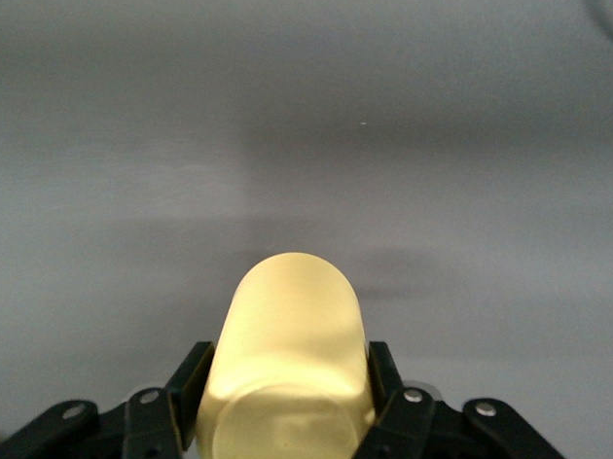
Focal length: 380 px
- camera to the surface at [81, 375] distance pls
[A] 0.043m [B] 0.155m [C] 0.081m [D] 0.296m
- D
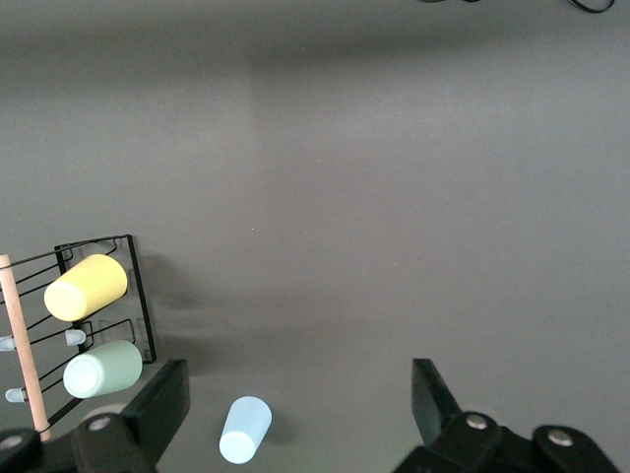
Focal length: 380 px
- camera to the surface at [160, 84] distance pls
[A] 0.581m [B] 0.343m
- A
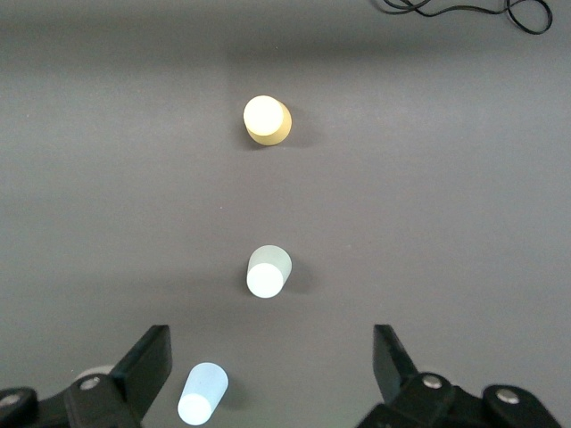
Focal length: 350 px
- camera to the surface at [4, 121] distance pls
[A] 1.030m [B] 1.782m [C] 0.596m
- C
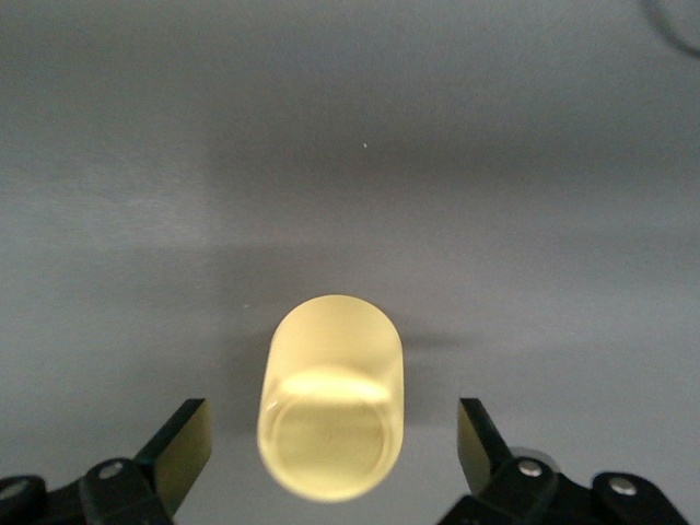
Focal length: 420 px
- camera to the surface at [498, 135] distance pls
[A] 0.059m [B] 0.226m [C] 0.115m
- B
